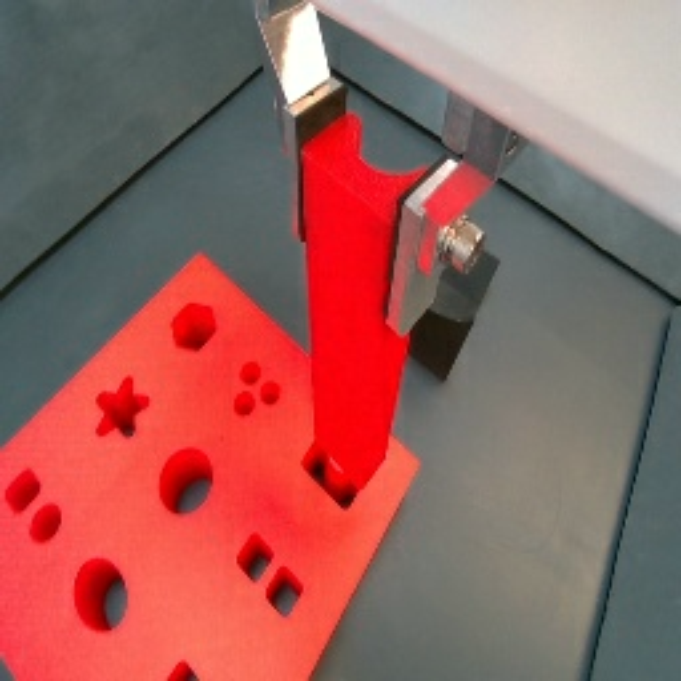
Operator: Where along the depth axis is pixel <123, 208>, counting from the camera?
Robot: 0.438 m
Operator: Tell me if pixel <89, 551> is beyond 0.1 m from the camera. (Y/N)
Robot: Y
Operator: how far is it pixel <440, 501> to pixel <456, 126>
Robot: 0.275 m
Operator: Estimate the distance between the camera and pixel <179, 75>.
Robot: 0.480 m
Operator: How much deeper does pixel <440, 501> sit in the image than pixel <134, 490>?
Robot: 0.064 m
Operator: camera distance: pixel <544, 387> less than pixel <456, 126>? (Y/N)
Robot: N
Operator: Pixel <89, 551> from pixel <544, 387>, distance?
Robot: 0.381 m
